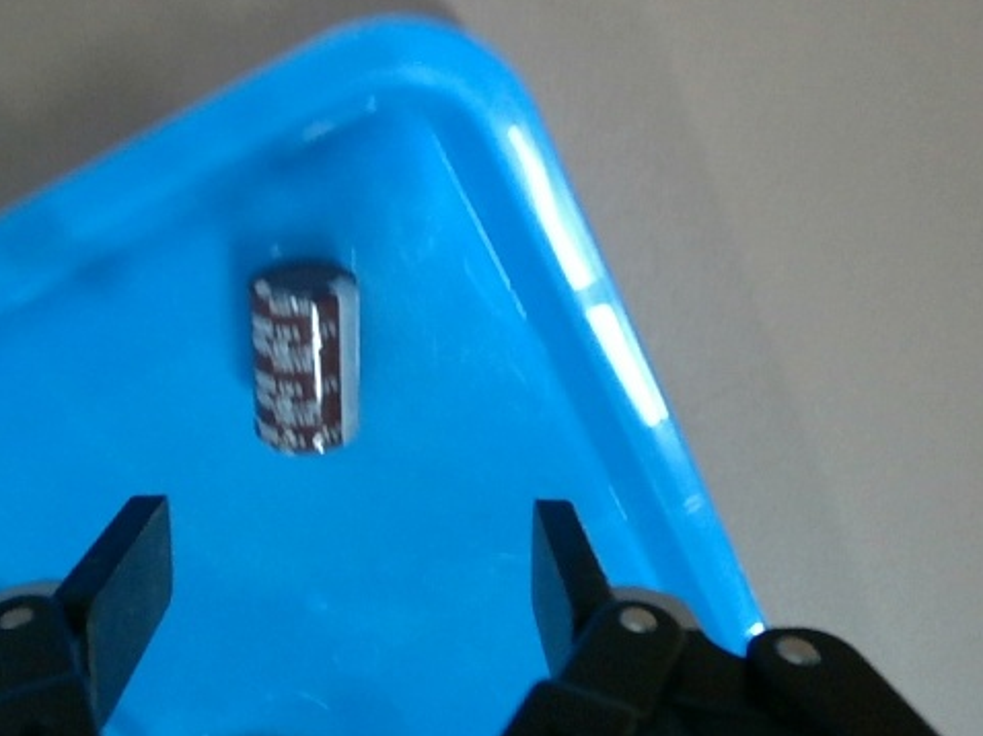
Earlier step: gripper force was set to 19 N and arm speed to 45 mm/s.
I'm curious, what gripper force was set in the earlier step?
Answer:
The gripper force was set to 19 N.
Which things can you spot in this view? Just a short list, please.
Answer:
Printed dark cylinder, blue tray, black gripper fingers, grey surface
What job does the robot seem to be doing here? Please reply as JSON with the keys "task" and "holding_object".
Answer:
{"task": "approaching a small printed cylinder in a blue tray, probably to pick it up", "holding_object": false}
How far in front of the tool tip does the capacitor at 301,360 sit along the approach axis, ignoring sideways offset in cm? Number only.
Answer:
4.7
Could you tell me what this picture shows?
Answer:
A small dark cylinder with pale printing sits in a shiny blue tray, with two black gripper fingers reaching in from the bottom of the view.
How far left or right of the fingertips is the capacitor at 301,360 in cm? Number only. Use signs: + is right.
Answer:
-1.5
